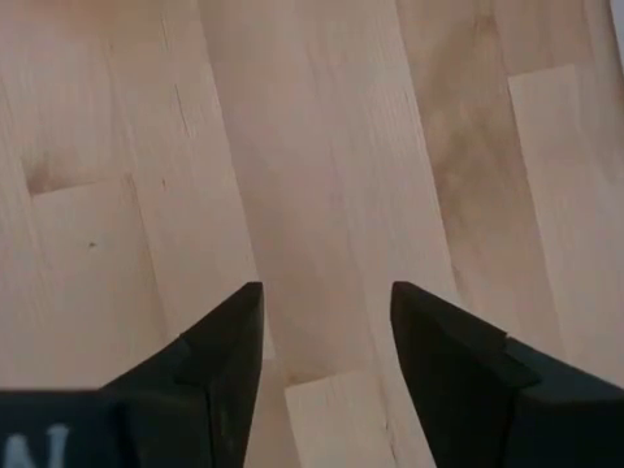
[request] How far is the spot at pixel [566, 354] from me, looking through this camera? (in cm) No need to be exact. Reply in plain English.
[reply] Relative to the camera, the spot at pixel [566, 354] sits at a depth of 21 centimetres.
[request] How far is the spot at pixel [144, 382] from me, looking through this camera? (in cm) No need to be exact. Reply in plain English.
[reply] Relative to the camera, the spot at pixel [144, 382] sits at a depth of 6 centimetres.
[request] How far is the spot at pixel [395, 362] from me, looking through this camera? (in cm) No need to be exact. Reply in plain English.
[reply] Relative to the camera, the spot at pixel [395, 362] sits at a depth of 20 centimetres.
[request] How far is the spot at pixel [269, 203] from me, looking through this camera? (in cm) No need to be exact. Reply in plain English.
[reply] Relative to the camera, the spot at pixel [269, 203] sits at a depth of 19 centimetres.
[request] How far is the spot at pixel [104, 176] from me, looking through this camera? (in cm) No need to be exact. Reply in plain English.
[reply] Relative to the camera, the spot at pixel [104, 176] sits at a depth of 18 centimetres.
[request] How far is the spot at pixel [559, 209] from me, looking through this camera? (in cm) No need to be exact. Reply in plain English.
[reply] Relative to the camera, the spot at pixel [559, 209] sits at a depth of 22 centimetres.
